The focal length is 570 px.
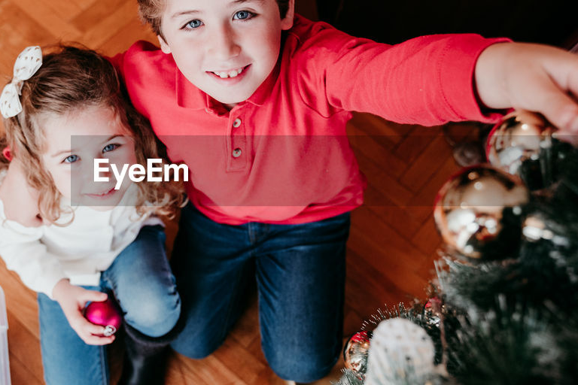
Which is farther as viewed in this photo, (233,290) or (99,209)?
(233,290)

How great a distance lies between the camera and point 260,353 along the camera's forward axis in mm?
1188

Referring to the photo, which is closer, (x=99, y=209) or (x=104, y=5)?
(x=99, y=209)

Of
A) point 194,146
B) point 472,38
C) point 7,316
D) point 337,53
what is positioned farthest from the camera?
point 7,316

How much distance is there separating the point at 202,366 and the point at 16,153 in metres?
0.58

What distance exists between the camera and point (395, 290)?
128 centimetres

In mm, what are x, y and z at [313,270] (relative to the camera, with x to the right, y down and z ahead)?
(42, 143, 1068)

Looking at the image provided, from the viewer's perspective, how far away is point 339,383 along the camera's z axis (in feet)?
1.93

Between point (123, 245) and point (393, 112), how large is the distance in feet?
1.97

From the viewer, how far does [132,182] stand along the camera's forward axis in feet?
3.00

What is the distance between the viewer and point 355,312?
1.25 metres

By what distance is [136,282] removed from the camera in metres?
1.00

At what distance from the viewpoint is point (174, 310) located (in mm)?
1026

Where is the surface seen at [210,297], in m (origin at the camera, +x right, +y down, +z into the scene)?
(-0.15, 0.20, 1.09)

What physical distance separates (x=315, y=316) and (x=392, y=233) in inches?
13.0

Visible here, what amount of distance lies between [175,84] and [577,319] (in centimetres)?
64

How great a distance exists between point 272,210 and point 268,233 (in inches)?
2.9

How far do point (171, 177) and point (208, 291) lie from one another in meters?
0.25

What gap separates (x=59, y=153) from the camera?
801mm

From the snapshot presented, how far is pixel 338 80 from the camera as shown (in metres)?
0.74

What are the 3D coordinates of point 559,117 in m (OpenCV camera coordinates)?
(0.17, -0.05, 0.40)

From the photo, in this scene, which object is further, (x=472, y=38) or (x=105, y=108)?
(x=105, y=108)

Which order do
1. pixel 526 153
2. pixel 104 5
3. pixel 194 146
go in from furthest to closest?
pixel 104 5 > pixel 194 146 > pixel 526 153
